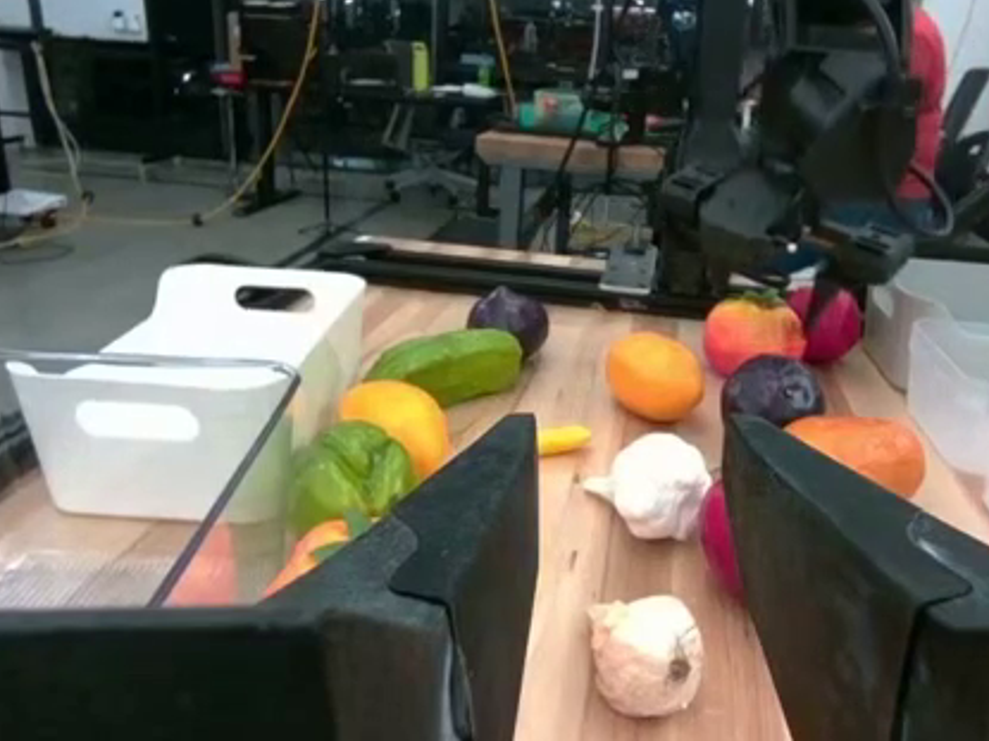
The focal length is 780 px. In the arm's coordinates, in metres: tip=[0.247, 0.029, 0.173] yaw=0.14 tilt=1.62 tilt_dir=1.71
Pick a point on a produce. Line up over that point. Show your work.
Produce: pixel (644, 634)
Where the gripper would land: below the image
Gap right in the image ≈ 0.034 m
Gap up in the image ≈ 0.149 m
Image right, in the arm's axes = (cos(yaw), sin(yaw)) = (cos(0.14), sin(0.14)) = (0.990, 0.140)
Image up, in the arm's axes = (-sin(yaw), cos(yaw)) = (-0.140, 0.990)
Move = gap right × image right + gap up × image up = 0.034 × (0.990, 0.140) + 0.149 × (-0.140, 0.990) = (0.013, 0.152) m
New position = tip + move = (0.247, 0.029) + (0.013, 0.152) = (0.260, 0.181) m
Distance to move = √(0.013² + 0.152²) = 0.153 m
Lined up to begin with (within 0.02 m)? 0.153 ≥ 0.02, so no
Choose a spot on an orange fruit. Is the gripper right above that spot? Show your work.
Orange fruit: pixel (656, 375)
Where the gripper would land: below the image
Gap right in the image ≈ 0.064 m
Gap up in the image ≈ 0.392 m
Image right, in the arm's axes = (cos(yaw), sin(yaw)) = (cos(0.14), sin(0.14)) = (0.990, 0.140)
Image up, in the arm's axes = (-sin(yaw), cos(yaw)) = (-0.140, 0.990)
Move = gap right × image right + gap up × image up = 0.064 × (0.990, 0.140) + 0.392 × (-0.140, 0.990) = (0.008, 0.397) m
New position = tip + move = (0.247, 0.029) + (0.008, 0.397) = (0.255, 0.426) m
Distance to move = √(0.008² + 0.397²) = 0.397 m
Lined up (within 0.02 m)? 0.397 ≥ 0.02, so no
